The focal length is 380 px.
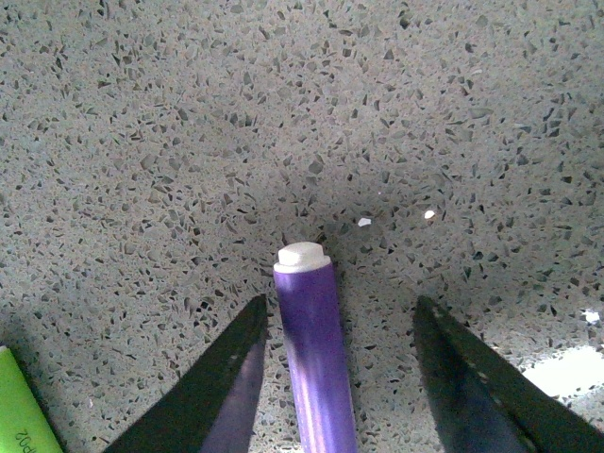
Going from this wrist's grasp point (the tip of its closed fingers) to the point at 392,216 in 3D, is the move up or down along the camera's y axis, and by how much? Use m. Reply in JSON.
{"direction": "up", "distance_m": 0.025}

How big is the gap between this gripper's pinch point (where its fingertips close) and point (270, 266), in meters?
0.02

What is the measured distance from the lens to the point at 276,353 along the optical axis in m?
0.11

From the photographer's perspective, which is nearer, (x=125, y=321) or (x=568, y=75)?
(x=568, y=75)

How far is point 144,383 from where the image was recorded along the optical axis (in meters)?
0.11

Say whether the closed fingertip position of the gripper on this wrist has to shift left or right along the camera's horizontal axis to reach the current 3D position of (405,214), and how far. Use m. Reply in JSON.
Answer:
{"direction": "right", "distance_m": 0.018}

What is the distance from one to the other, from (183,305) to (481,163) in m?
0.09

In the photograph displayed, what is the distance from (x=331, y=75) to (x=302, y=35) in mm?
13

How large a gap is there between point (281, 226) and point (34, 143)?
78 millimetres

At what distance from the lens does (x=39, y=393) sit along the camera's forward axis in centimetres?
11.7

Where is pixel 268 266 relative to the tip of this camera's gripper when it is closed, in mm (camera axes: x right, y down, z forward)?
(-18, -12, 4)

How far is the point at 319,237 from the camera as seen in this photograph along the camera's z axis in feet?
0.34

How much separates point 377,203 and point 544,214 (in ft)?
0.14

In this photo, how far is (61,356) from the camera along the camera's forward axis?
11.6 centimetres

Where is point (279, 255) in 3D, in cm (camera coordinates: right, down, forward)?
(-0.6, 0.6, 9.9)

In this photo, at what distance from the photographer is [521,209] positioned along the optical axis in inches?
3.78

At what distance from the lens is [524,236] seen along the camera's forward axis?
0.317 ft

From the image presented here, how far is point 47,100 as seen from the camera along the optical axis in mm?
109

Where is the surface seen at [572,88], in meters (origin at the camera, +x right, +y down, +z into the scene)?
(0.067, -0.036, 0.092)

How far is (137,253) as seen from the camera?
110 mm

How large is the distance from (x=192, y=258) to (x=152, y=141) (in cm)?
3.5

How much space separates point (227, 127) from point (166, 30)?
0.105 feet

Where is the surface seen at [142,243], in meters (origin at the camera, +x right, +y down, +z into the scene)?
(-0.047, 0.004, 0.110)
